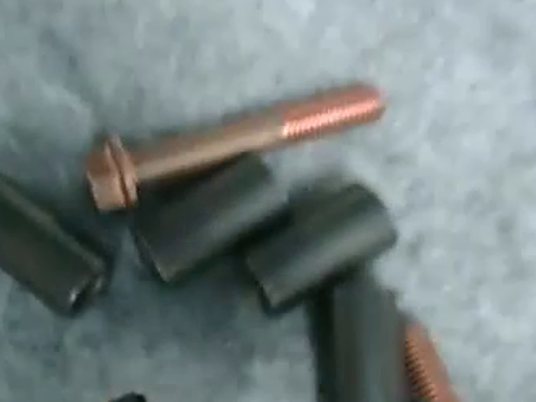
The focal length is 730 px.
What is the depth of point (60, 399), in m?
0.163
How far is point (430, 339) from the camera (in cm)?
16.7
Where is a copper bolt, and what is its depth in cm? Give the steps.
Location: (115, 168)
Edge pixels: (87, 179), (383, 105)
Span in pixels = sqrt((383 - 87)^2 + (179 - 105)^2) = 305 px
Real span: about 7.3 cm
Distance = focal length * real span / span in pixels = 730 * 7.3 / 305 = 17.5 cm
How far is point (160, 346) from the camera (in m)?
0.166
